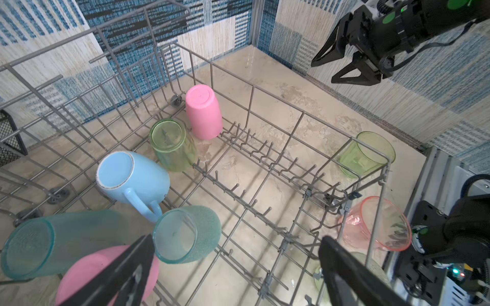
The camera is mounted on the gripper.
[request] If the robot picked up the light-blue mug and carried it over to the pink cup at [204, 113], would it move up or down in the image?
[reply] up
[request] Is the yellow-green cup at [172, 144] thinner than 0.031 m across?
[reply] nope
